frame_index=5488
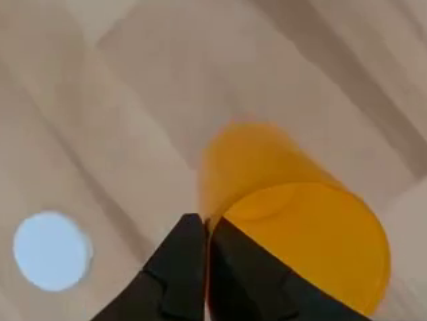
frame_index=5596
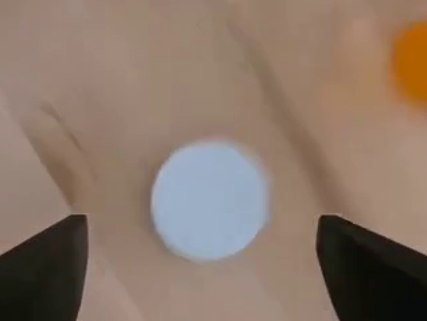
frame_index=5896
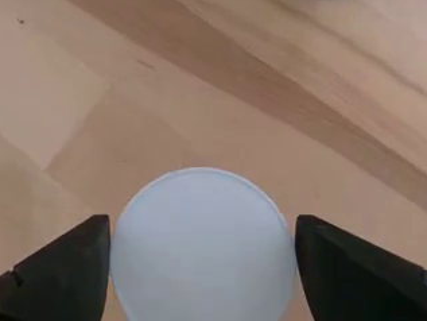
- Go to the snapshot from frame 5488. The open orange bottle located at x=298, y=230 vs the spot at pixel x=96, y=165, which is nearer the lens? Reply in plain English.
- The open orange bottle located at x=298, y=230.
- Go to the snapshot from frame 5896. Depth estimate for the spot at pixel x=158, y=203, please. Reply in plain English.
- Its depth is about 0.108 metres.
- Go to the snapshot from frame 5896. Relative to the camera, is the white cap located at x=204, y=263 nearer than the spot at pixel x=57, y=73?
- yes
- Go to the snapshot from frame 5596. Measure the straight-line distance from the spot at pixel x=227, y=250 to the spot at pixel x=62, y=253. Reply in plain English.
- Roughly 0.095 metres in a straight line.
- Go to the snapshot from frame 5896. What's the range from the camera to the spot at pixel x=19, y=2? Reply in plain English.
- Its depth is about 0.191 metres.
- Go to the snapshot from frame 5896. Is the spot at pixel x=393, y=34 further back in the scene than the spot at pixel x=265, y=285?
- yes
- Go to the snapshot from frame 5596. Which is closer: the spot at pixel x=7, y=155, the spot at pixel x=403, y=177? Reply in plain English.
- Should be the spot at pixel x=7, y=155.
